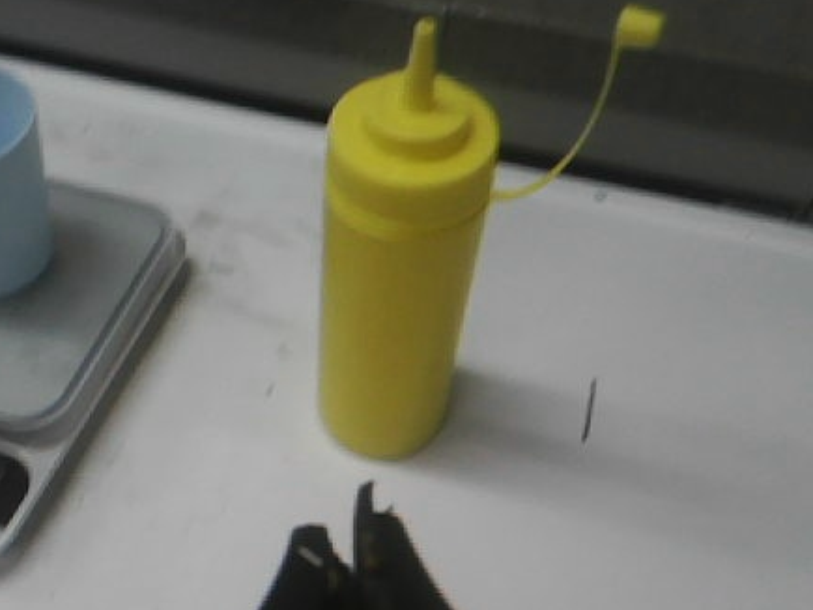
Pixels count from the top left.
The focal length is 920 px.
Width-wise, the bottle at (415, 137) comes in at 0.056m.
